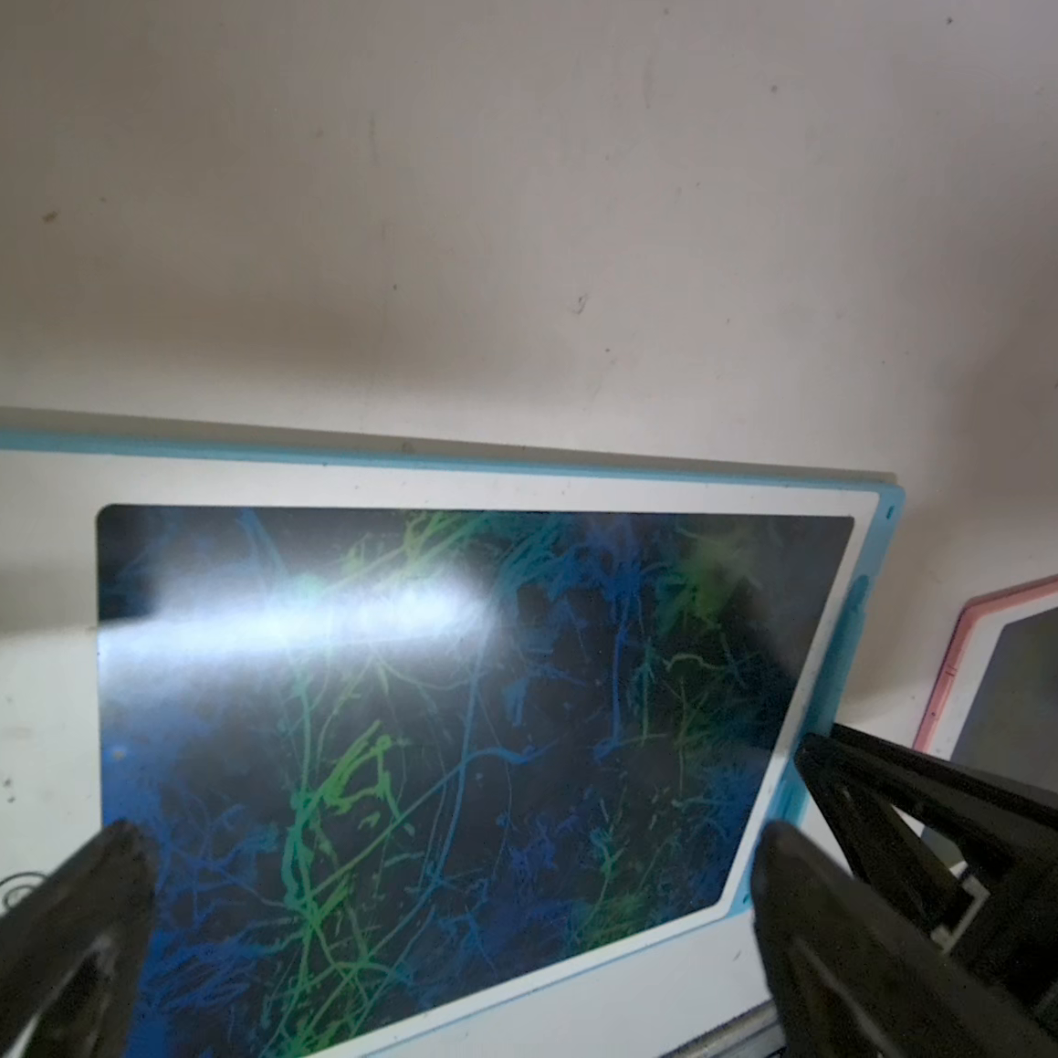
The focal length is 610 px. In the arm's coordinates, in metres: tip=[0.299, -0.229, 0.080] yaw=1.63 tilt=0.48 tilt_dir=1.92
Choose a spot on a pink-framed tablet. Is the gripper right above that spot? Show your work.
Pink-framed tablet: pixel (1017, 717)
Spot straight below the gripper: (332, 645)
Error right in the picture ≈ 0.382 m
Error up in the picture ≈ -0.141 m
Picture right, in the arm's axes = (cos(yaw), sin(yaw)) = (cos(1.63), sin(1.63)) = (-0.059, 0.998)
Picture up, in the arm's axes = (-sin(yaw), cos(yaw)) = (-0.998, -0.059)
Move = error right · picture right + error up · picture up = 0.382 · (-0.059, 0.998) + (-0.141) · (-0.998, -0.059) = (0.118, 0.390) m
Goal = tip + move = (0.299, -0.229) + (0.118, 0.390) = (0.417, 0.161) m
Distance to move = √(0.118² + 0.390²) = 0.407 m
Lined up (within 0.02 m)? 0.407 ≥ 0.02, so no
